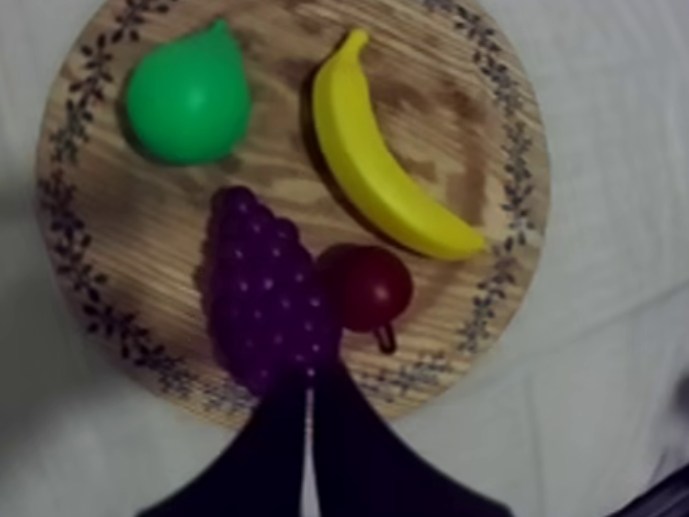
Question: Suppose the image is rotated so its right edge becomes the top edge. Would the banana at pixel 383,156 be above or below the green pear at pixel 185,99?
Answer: Above.

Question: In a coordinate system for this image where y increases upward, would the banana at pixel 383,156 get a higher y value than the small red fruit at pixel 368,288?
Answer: Yes.

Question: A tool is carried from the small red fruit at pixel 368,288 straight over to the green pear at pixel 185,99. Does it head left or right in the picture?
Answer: Left.

